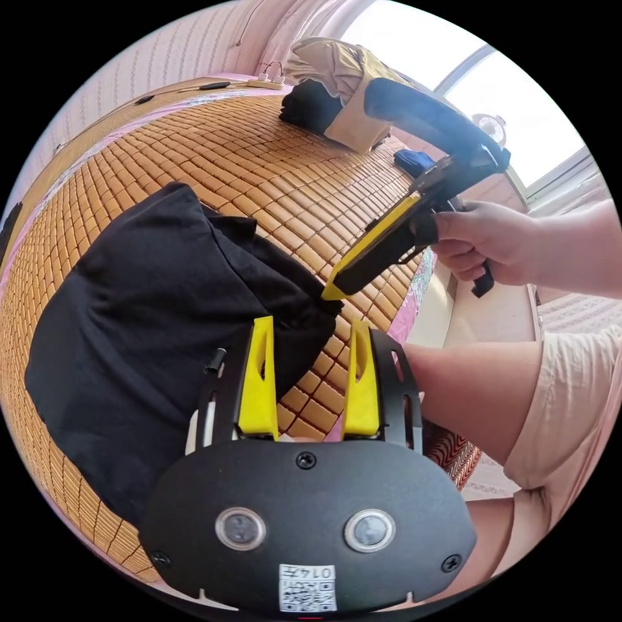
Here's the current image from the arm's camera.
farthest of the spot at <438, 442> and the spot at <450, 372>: the spot at <438, 442>
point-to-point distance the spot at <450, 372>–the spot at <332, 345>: 7.7 inches
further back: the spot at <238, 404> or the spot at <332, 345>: the spot at <332, 345>
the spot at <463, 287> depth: 51.7 inches
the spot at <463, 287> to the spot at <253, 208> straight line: 71.7 inches
